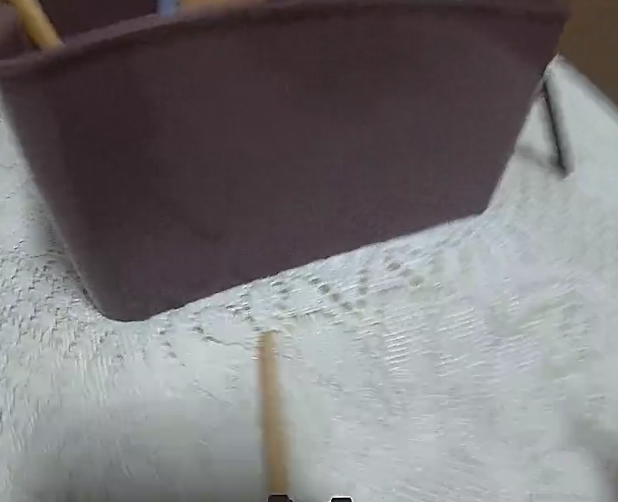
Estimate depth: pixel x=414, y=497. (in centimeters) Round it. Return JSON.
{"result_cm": 13}
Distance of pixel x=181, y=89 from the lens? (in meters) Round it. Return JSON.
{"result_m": 0.12}
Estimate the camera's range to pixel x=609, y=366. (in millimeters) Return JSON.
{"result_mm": 170}
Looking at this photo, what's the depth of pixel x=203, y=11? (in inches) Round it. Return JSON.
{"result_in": 4}
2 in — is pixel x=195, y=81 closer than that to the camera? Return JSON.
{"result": false}
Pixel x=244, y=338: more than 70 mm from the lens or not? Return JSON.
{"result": true}
